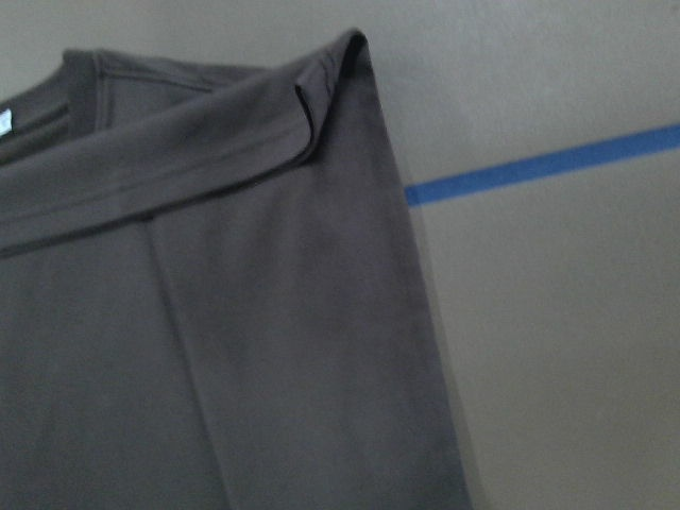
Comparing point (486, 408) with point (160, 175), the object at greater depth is point (160, 175).
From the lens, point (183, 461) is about 237 mm away.
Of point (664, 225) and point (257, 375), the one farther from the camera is point (257, 375).
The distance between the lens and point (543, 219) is 206 mm.
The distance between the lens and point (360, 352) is 221 mm.
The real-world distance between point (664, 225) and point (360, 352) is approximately 135 mm.
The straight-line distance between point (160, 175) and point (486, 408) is 189 mm.
